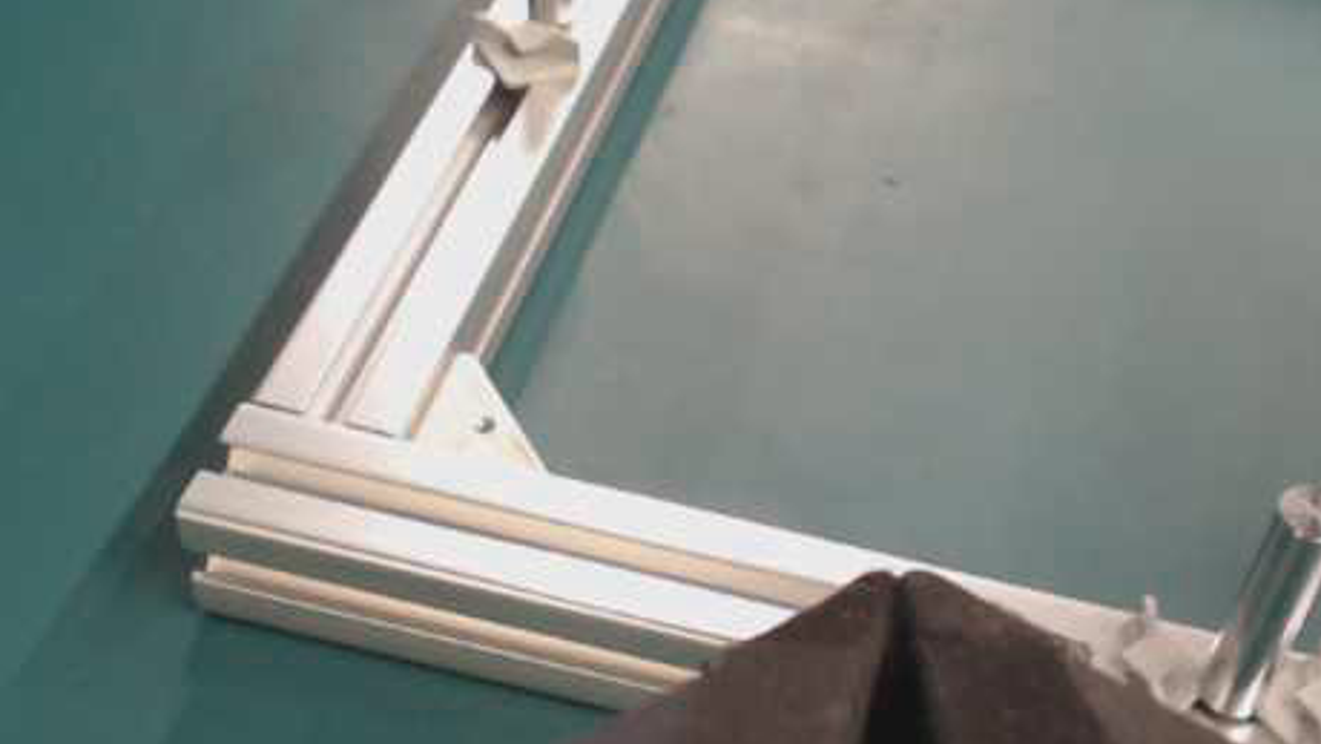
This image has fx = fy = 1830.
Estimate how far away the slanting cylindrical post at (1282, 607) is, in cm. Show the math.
True size ~ 1.2 cm
Endpoints: (1242, 589), (1305, 618)
Size in pixels = sqrt((1305 - 1242)**2 + (618 - 589)**2) = 69 px
Distance from the camera = focal length * true size / size in pixels = 1830 * 1.2 / 69 = 31.8 cm
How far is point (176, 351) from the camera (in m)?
0.398
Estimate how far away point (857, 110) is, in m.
0.478
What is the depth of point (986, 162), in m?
0.470
